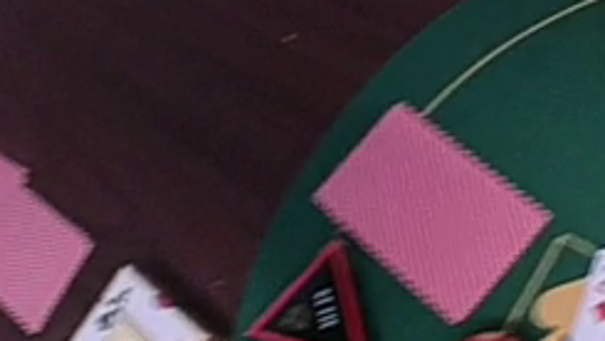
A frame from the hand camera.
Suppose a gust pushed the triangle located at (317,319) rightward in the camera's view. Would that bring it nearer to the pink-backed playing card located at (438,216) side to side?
yes
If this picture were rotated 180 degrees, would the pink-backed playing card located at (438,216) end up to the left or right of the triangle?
left
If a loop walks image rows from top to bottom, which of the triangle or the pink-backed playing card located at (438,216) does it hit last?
the triangle
